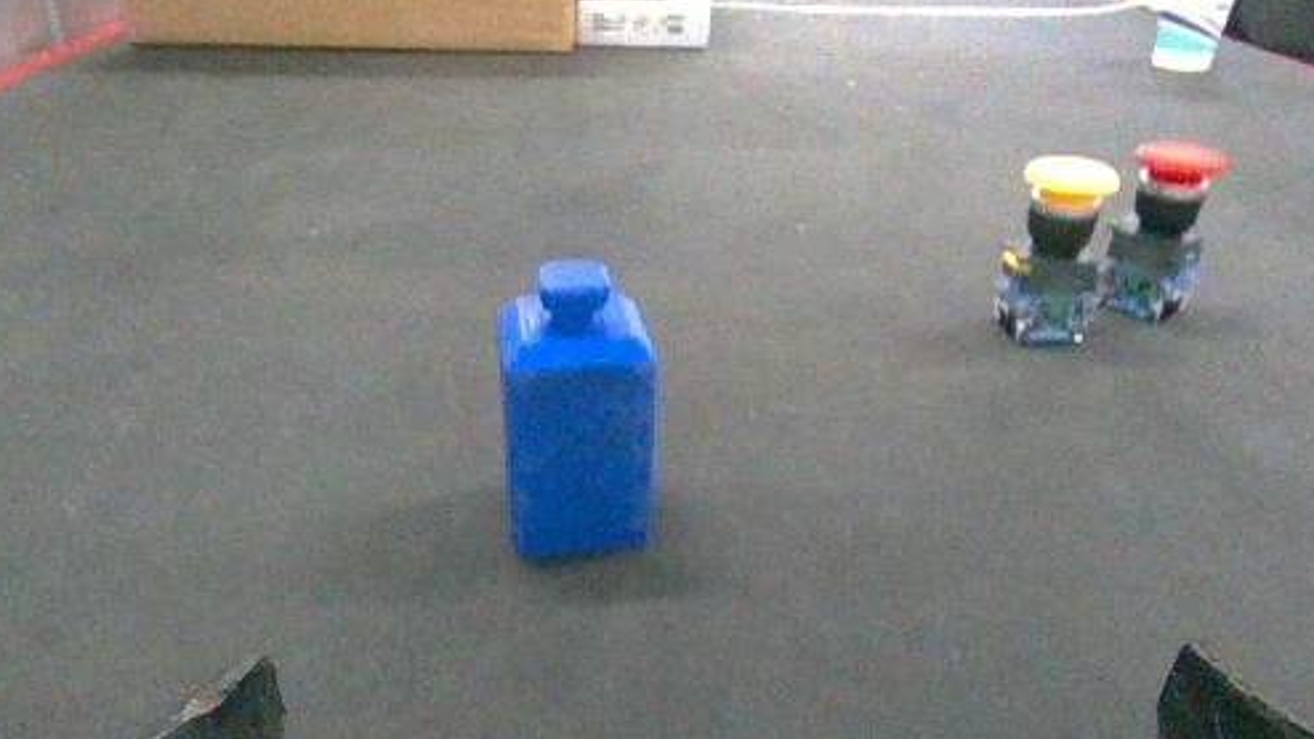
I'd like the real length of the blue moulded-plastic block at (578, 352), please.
Estimated 96 millimeters.

